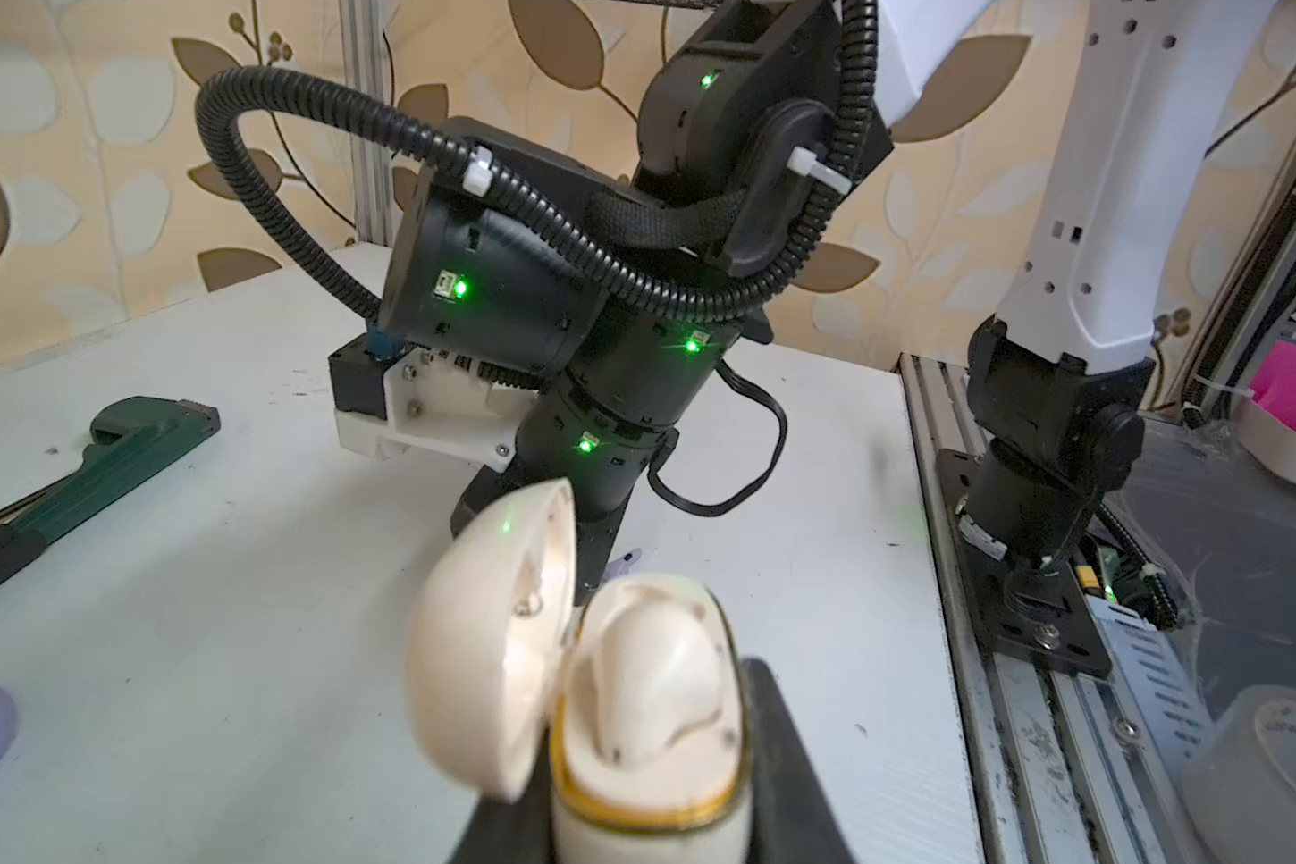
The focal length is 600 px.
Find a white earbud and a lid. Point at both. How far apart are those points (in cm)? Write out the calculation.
White earbud: at (657, 661), depth: about 6.5 cm
Lid: at (490, 616), depth: about 7.0 cm
Difference in the image plane: about 2.0 cm
Depth difference = 7.0 - 6.5 = 0.5 cm
Straight-line distance = sqrt(difference in the image plane^2 + depth difference^2) = sqrt(2.0^2 + 0.5^2) = 2.1 cm
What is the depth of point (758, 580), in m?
0.367
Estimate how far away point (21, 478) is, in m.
0.362
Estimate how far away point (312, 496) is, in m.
0.381
